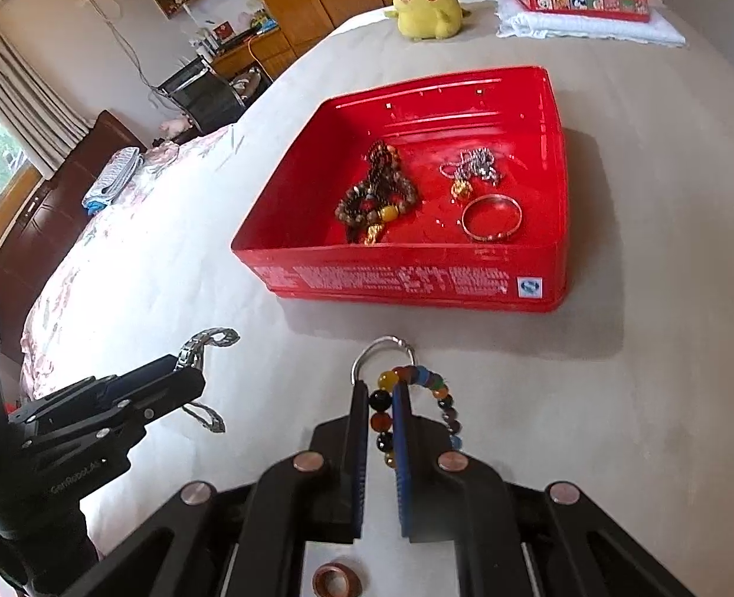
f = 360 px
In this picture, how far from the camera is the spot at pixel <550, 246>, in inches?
6.6 in, roughly.
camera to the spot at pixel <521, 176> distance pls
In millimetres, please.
It's 288 mm away.
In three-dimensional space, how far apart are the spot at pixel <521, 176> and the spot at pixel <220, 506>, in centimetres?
Around 31.9 cm.
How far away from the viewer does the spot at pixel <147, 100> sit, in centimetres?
221.2 cm.
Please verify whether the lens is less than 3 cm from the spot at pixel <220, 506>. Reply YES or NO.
NO
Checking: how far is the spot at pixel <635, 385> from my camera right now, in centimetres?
16.8 cm, roughly.
